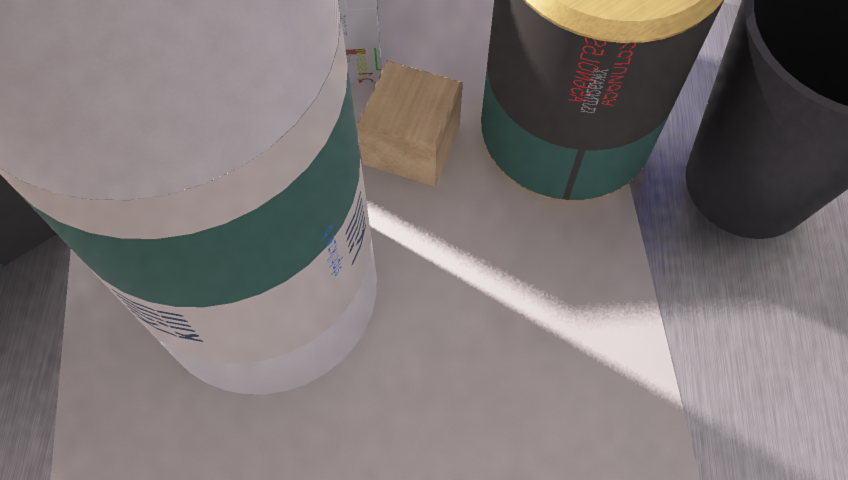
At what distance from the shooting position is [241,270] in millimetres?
207

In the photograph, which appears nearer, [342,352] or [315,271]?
[315,271]

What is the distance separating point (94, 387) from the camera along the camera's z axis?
12.09 inches

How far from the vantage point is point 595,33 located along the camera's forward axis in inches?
9.60

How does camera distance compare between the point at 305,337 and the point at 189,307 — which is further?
the point at 305,337

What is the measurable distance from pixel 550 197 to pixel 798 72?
4.20 inches

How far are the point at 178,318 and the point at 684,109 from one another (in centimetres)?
23.8

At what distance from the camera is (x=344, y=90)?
19.7cm

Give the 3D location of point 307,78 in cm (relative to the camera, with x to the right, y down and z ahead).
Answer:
(-2.4, -3.3, 16.8)

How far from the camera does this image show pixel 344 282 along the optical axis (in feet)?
0.855

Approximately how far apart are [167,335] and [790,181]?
213 mm

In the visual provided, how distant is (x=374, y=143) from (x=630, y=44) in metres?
0.118

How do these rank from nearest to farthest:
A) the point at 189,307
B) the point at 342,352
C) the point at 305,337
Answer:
the point at 189,307
the point at 305,337
the point at 342,352

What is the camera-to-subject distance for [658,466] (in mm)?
295

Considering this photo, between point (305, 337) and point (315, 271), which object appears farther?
point (305, 337)

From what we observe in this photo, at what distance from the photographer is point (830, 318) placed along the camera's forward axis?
0.319 meters

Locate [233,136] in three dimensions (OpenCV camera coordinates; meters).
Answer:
(-0.037, -0.020, 0.159)

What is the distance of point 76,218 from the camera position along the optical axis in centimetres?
17.7

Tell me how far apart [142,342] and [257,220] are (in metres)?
0.149

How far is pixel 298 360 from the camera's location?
0.282m

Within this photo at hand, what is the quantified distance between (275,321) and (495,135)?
129mm

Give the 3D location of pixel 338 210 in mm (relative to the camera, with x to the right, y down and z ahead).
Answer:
(-23, -8, 223)

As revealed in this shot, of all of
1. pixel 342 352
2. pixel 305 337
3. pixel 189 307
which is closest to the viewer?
pixel 189 307
